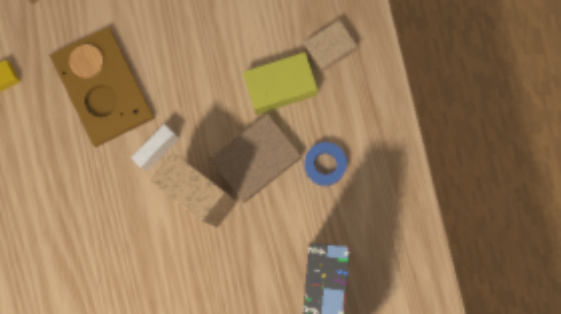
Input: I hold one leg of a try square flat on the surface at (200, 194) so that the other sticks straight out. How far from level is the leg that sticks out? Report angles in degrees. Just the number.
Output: 90
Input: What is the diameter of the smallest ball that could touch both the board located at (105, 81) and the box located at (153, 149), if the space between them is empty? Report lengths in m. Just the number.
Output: 0.027
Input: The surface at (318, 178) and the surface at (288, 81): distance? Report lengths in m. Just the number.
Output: 0.137
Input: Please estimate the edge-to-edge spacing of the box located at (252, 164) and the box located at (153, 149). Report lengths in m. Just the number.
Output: 0.055
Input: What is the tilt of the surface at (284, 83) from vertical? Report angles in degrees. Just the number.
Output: 90
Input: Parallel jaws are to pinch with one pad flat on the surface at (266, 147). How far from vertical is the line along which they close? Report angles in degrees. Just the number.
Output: 0
